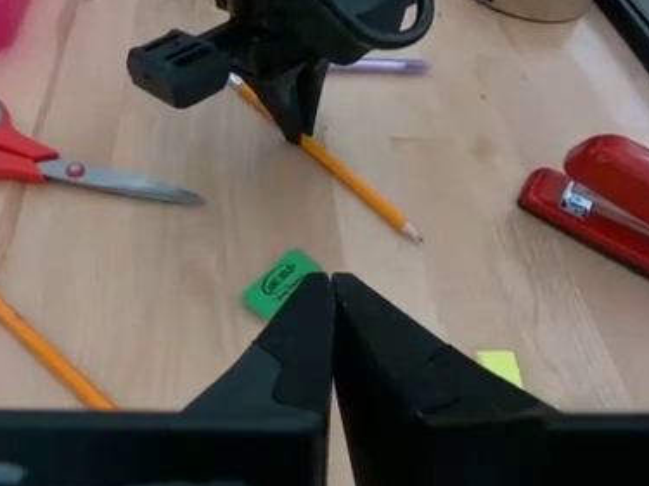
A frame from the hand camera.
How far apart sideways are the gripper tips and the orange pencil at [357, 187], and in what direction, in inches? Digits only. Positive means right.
1.7
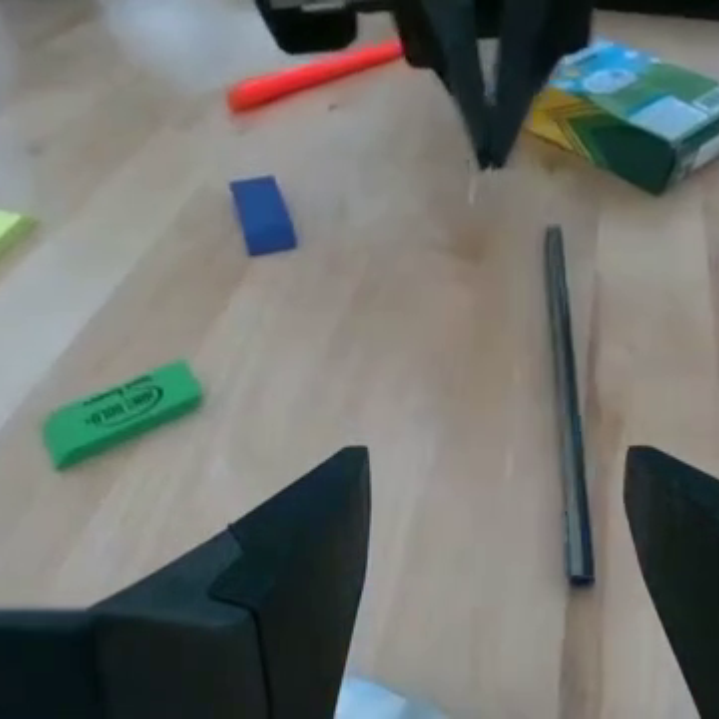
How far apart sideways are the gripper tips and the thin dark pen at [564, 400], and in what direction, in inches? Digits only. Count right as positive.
1.2
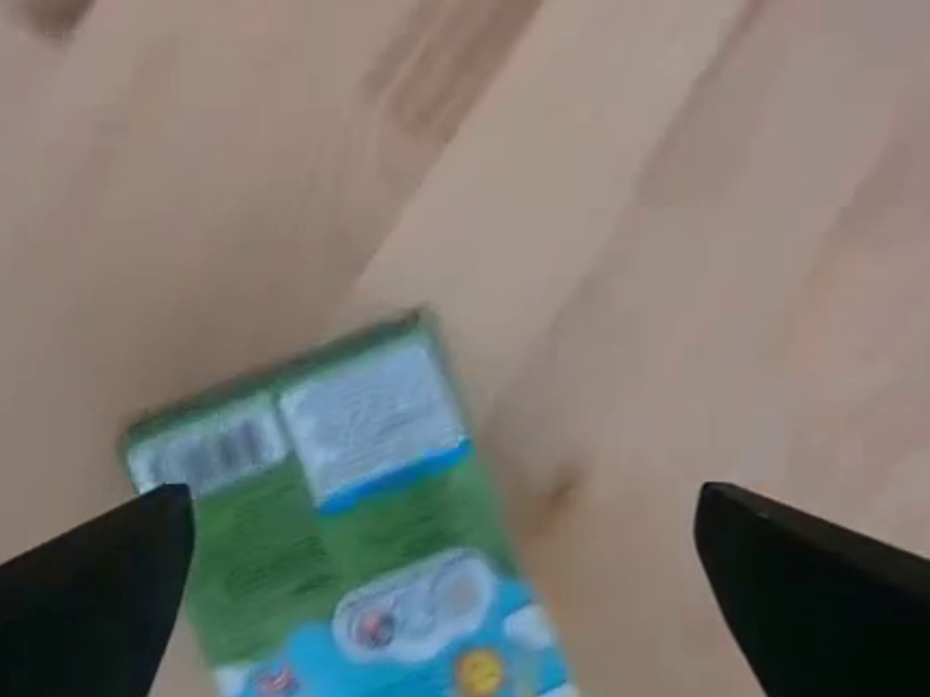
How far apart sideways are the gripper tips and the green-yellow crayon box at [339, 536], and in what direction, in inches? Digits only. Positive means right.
-0.7
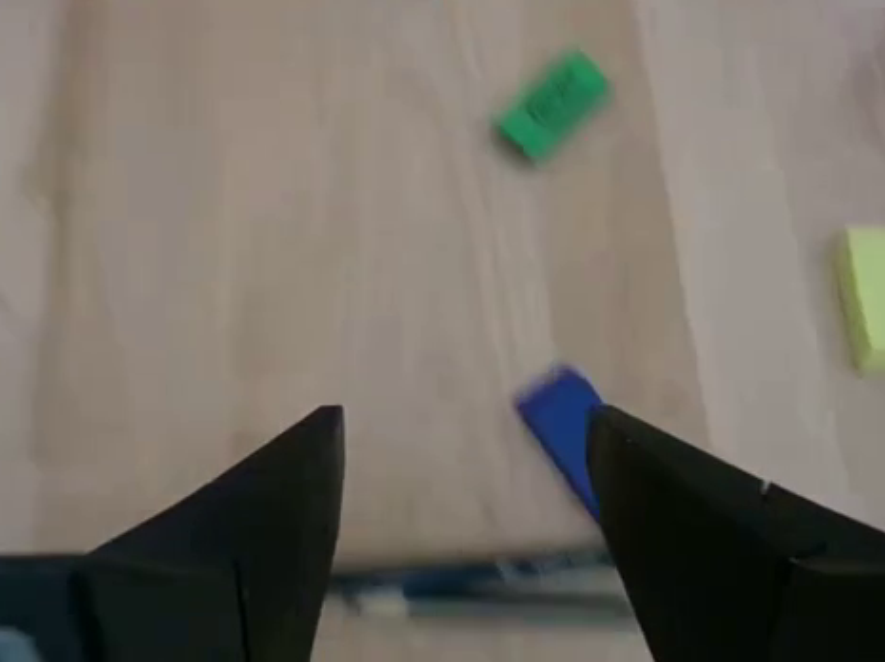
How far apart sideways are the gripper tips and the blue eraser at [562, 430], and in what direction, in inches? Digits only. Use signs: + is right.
1.4
